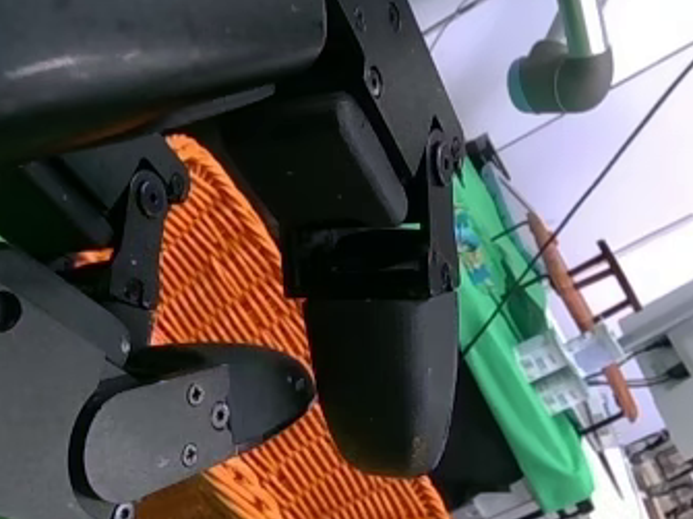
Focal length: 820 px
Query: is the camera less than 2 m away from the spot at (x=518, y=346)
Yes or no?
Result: yes
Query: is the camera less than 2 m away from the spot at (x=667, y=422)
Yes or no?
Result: yes
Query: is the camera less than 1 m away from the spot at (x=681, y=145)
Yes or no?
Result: no
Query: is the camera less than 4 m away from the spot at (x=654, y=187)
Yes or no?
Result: yes
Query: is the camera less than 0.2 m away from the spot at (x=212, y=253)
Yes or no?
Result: no
